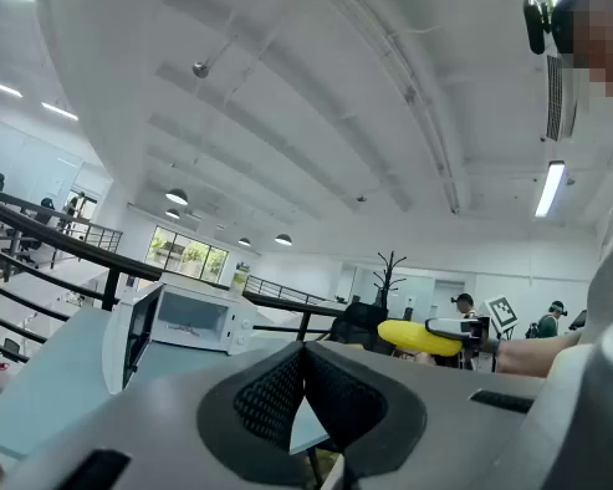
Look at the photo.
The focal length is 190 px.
Do you think the spot at pixel x=271, y=236 or the spot at pixel x=269, y=172 is closer to the camera? Answer: The spot at pixel x=269, y=172
When you look at this photo, can you tell me which of the two, the spot at pixel x=128, y=245 or the spot at pixel x=184, y=91, is positioned farther away from the camera that took it? Answer: The spot at pixel x=128, y=245
depth check: the spot at pixel x=451, y=254 vs the spot at pixel x=407, y=224, which is farther Answer: The spot at pixel x=407, y=224
how far the spot at pixel x=407, y=224 from the spot at pixel x=271, y=236 Answer: 14.2 feet
What is the distance between the spot at pixel x=162, y=131 and the spot at pixel x=451, y=254, measured point to point? Answer: 22.5 feet
If I drew a straight line from the spot at pixel x=128, y=245 to the spot at pixel x=184, y=91, how long would it be? Answer: 16.9 feet
